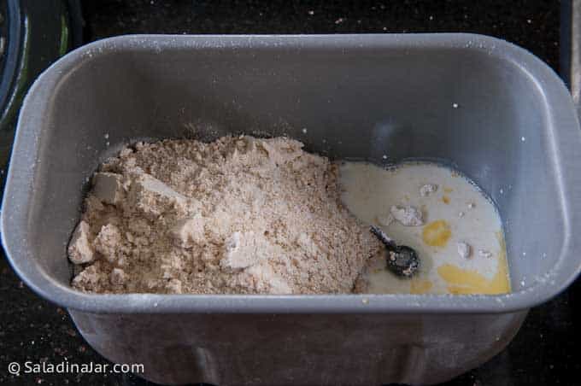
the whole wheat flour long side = 140 millimeters
